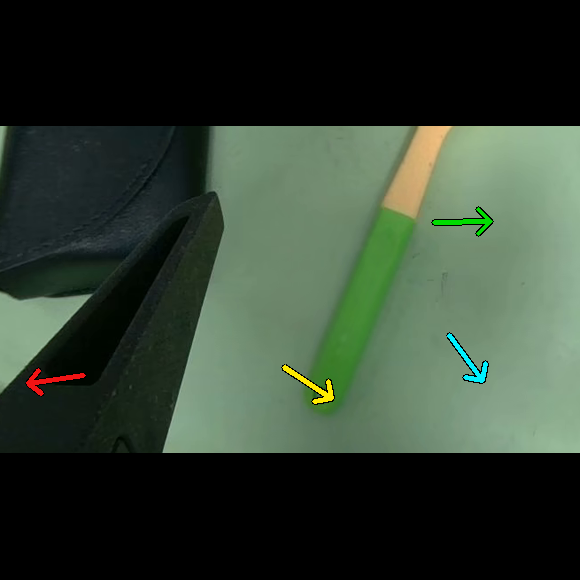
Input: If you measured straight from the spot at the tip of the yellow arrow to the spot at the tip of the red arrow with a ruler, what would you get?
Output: Close to 5.5 in.
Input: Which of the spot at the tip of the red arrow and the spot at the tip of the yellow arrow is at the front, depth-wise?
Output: The spot at the tip of the red arrow is the nearer one.
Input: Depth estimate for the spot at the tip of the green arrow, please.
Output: About 8.3 in from the camera.
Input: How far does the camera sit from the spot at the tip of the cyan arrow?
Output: 8.0 in, roughly.
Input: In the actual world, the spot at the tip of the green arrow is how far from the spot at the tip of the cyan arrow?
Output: Roughly 2.4 in in a straight line.
